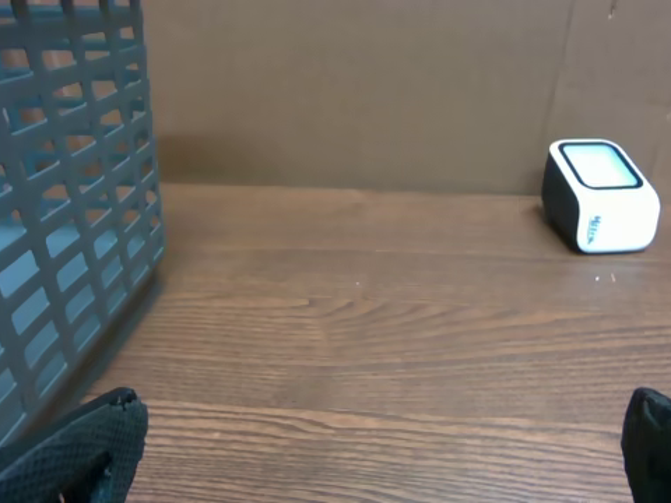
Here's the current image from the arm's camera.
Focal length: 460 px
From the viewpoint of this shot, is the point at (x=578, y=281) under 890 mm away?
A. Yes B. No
A
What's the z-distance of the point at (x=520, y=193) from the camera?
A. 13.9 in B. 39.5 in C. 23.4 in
C
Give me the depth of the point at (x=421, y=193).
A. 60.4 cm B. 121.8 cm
A
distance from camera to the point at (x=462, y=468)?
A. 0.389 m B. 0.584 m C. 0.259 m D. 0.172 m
C
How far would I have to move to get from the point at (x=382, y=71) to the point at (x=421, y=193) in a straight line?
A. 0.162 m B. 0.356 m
A
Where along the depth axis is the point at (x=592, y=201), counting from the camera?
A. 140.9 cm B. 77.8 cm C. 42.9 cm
C
